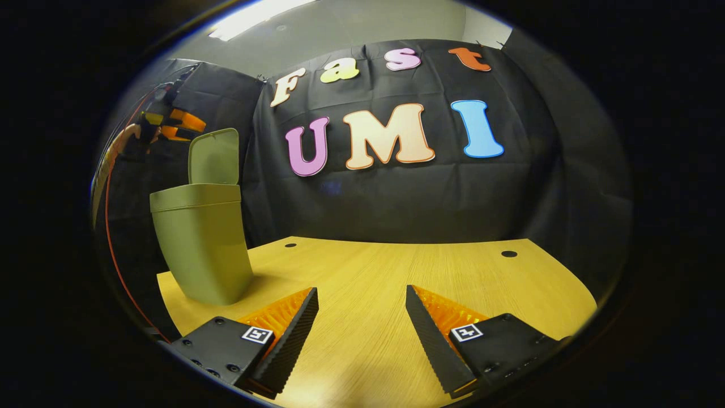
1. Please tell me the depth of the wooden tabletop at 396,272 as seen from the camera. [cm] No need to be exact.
46 cm
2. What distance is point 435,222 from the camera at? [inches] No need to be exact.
26 in
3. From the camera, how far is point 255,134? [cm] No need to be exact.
105 cm
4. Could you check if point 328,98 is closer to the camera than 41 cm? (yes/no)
no
